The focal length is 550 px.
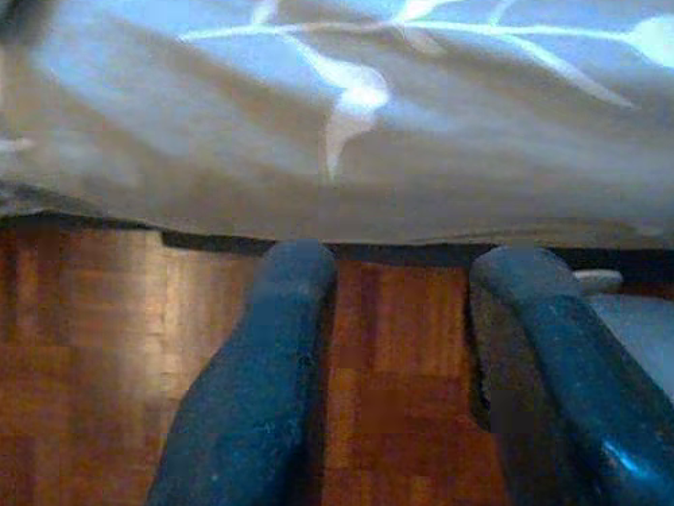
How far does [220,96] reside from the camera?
0.213m

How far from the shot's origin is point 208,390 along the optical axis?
6.2cm

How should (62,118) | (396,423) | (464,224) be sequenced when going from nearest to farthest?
(62,118) < (464,224) < (396,423)

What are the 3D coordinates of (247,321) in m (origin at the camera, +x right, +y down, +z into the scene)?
(-0.012, 0.009, 0.073)

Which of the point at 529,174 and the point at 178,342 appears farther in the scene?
the point at 178,342

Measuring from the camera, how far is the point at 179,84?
0.691 ft

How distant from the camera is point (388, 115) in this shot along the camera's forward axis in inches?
8.23

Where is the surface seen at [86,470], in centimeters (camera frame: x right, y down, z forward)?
(-34.5, 30.0, 77.4)

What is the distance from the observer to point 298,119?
21.6 centimetres

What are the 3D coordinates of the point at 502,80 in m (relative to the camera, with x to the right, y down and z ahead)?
(0.060, -0.063, 0.194)

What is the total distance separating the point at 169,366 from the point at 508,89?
642mm

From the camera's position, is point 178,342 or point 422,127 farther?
point 178,342

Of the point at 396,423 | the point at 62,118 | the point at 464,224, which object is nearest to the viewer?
the point at 62,118

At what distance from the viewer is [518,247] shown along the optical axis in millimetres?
98

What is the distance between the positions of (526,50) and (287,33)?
0.283 feet

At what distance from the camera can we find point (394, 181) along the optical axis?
0.228m

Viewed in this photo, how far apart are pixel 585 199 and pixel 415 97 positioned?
85 mm

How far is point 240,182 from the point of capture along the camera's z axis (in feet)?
0.793

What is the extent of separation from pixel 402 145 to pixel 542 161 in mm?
56

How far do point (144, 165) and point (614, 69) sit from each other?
189mm

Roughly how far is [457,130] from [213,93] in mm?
96

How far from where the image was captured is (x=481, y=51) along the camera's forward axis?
190 millimetres

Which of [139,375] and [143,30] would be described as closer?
[143,30]
